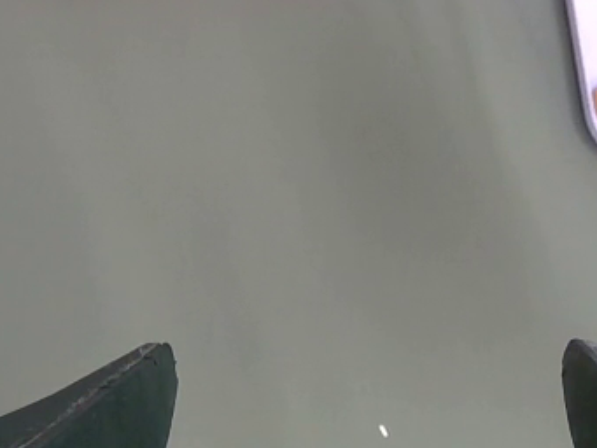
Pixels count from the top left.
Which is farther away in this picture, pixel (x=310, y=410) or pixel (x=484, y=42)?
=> pixel (x=484, y=42)
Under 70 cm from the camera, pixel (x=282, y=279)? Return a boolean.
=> true
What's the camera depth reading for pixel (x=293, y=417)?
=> 38.8 cm
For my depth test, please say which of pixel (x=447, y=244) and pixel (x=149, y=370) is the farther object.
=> pixel (x=447, y=244)
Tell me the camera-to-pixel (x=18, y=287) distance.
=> 35.8 cm
